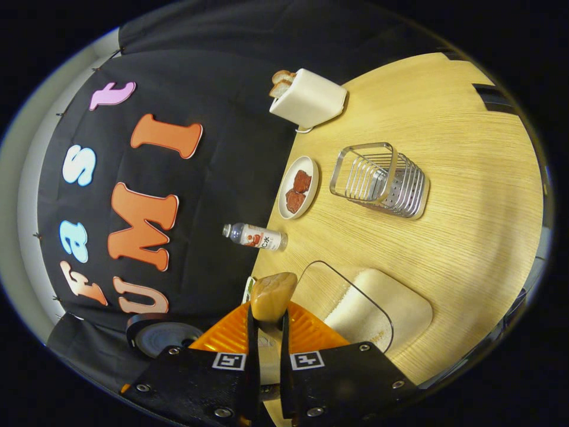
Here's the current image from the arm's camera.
pixel (x=284, y=156) / pixel (x=210, y=186) distance (centimeters): 34
pixel (x=188, y=248) vs pixel (x=329, y=231) nearer: pixel (x=329, y=231)
camera distance difference pixel (x=210, y=186) vs pixel (x=406, y=309) (centimeters): 53
camera-nearest of pixel (x=259, y=178) and pixel (x=163, y=319): pixel (x=163, y=319)
pixel (x=329, y=231) to pixel (x=163, y=319) dist (centimeters): 44
distance from pixel (x=188, y=248) to pixel (x=259, y=178) (centimeters): 45
